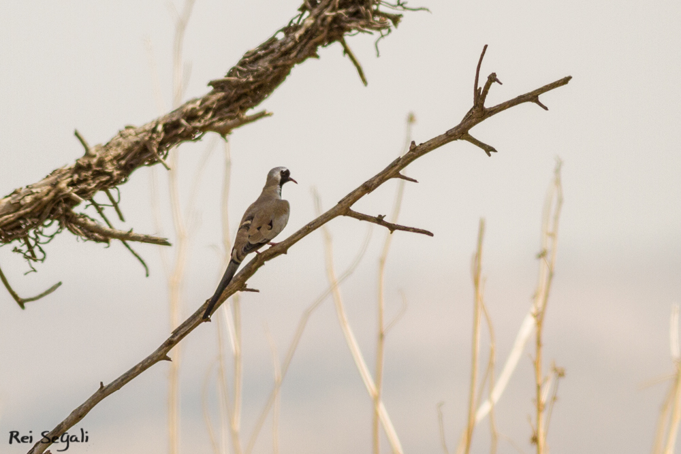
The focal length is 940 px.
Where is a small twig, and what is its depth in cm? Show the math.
Pixel: (116, 233)
Edges: (69, 220), (171, 245)
Apparent span = √((171 − 69)² + (245 − 220)²) = 105 px
Physical span ≈ 14.0 cm
Depth = focal length × physical span ÷ apparent span = 940 × 14.0 ÷ 105 = 125.3 cm
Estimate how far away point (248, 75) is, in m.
1.22
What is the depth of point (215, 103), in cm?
123.3
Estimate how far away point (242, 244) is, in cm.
121.0
